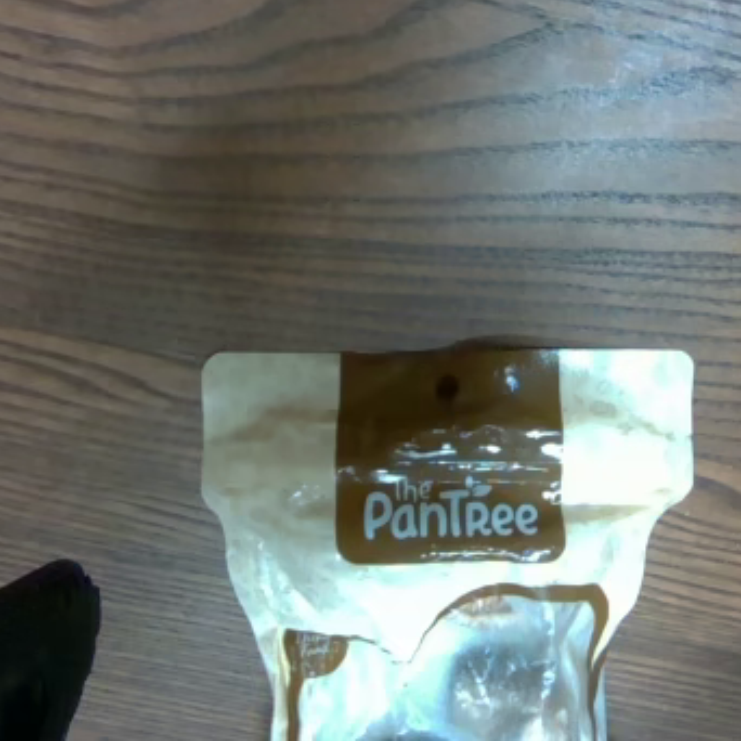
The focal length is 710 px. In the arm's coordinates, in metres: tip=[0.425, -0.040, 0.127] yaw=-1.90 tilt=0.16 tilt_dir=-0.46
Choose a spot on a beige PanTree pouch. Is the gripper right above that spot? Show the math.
Beige PanTree pouch: pixel (443, 484)
Where the gripper would land: (447, 336)
Error right in the picture ≈ -0.001 m
Error up in the picture ≈ -0.040 m
Picture right, in the arm's axes = (cos(yaw), sin(yaw)) = (cos(-1.90), sin(-1.90)) = (-0.323, -0.946)
Picture up, in the arm's axes = (-sin(yaw), cos(yaw)) = (0.946, -0.323)
Move = error right * picture right + error up * picture up = -0.001 * (-0.323, -0.946) + (-0.040) * (0.946, -0.323) = (-0.038, 0.014) m
Goal = tip + move = (0.425, -0.040) + (-0.038, 0.014) = (0.387, -0.026) m
Length of the move = sqrt((-0.038)^2 + 0.014^2) = 0.040 m
Lined up (within 0.02 m)? 0.040 >= 0.02, so no
